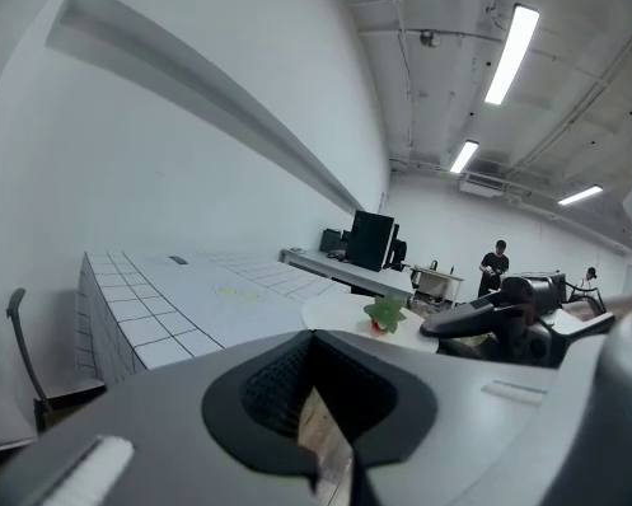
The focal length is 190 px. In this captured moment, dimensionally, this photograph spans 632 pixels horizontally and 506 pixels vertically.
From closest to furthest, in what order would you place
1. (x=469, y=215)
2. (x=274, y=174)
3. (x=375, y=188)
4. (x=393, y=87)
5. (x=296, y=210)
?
(x=274, y=174), (x=296, y=210), (x=393, y=87), (x=375, y=188), (x=469, y=215)

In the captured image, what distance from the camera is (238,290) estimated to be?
502 millimetres

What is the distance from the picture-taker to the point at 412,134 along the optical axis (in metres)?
2.887

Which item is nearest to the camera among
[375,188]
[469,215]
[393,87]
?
[393,87]

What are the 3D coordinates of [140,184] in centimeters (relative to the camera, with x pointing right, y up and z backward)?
(-60.8, 22.6, -50.0)

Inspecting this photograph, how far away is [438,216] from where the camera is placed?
13.241 feet

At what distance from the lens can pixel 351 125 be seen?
1.577 metres

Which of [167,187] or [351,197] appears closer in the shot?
[167,187]

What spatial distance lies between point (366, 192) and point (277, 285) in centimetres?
235.2

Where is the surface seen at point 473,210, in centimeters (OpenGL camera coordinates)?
(375.3, 96.1, -373.9)

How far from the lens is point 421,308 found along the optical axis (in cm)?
343.3

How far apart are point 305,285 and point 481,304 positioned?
1.946 feet

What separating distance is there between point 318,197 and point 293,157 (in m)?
0.538

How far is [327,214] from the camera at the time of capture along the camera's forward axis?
1.960 m

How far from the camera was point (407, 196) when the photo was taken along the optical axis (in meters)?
4.259

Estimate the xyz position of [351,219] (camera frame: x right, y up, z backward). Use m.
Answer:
(0.525, 0.496, -2.766)

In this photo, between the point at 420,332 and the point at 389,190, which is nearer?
the point at 420,332

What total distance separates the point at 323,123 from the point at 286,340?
1426 millimetres

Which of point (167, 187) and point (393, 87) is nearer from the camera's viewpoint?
point (167, 187)

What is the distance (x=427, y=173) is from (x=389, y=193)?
3.530ft

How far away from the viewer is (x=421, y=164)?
3.674m

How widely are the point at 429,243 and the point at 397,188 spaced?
60.09 inches

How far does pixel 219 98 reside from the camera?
2.050ft
